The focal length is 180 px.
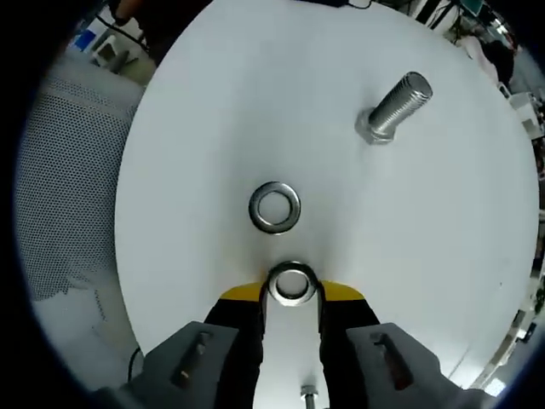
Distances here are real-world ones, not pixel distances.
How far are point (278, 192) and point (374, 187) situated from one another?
0.246 feet

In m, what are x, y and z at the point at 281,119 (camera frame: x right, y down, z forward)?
(-0.002, -0.066, 0.131)

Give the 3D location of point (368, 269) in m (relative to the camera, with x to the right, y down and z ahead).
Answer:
(0.068, 0.053, 0.127)

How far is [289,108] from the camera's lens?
0.429 feet

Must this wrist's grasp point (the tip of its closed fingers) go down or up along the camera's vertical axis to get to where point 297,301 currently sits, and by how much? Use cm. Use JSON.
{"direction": "down", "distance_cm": 2.0}

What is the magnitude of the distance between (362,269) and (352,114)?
127 mm

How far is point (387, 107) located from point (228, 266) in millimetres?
160

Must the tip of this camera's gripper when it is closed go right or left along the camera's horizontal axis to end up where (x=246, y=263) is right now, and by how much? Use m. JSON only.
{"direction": "left", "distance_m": 0.040}

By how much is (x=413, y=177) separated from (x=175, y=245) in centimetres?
21.4

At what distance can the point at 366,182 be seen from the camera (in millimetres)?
129

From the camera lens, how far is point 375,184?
0.128 metres

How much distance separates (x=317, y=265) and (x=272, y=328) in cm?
6.9

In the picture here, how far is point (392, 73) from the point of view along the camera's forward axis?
0.427 feet

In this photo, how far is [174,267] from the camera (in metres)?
0.129

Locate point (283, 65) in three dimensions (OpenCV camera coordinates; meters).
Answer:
(-0.001, -0.129, 0.132)

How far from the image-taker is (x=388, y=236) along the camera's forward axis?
0.418 feet

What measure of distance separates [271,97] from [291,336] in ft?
0.672

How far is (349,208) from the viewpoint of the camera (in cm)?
12.8

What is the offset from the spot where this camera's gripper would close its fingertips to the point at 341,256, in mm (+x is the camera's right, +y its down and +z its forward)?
(32, -15, 0)

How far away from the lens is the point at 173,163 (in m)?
0.131

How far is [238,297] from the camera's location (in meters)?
0.084

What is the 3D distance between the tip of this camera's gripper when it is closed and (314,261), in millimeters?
17
